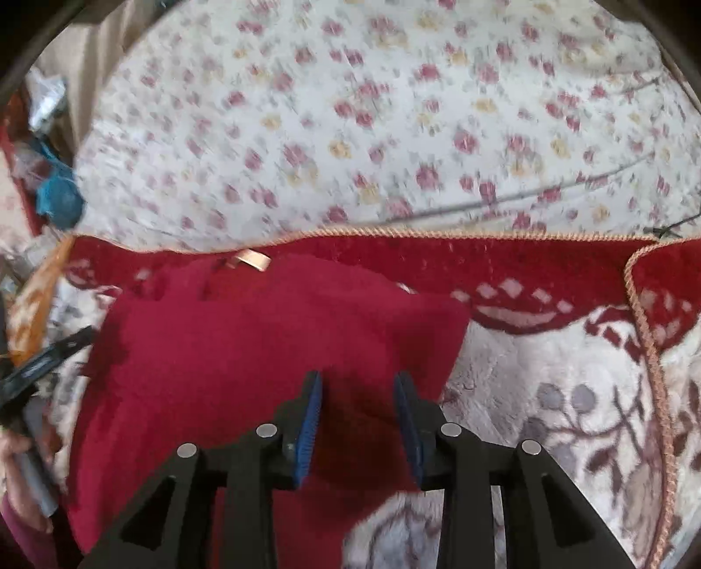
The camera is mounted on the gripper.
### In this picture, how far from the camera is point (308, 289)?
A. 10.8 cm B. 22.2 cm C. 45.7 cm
B.

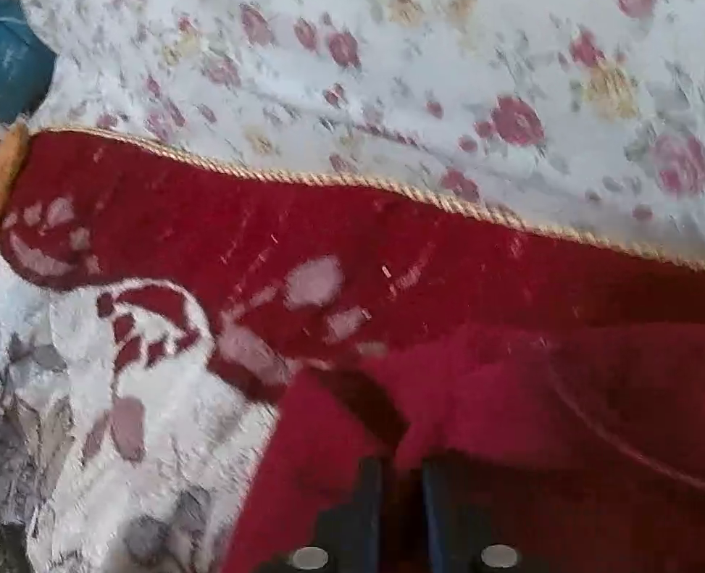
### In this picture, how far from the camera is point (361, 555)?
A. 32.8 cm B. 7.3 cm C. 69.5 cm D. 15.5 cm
B.

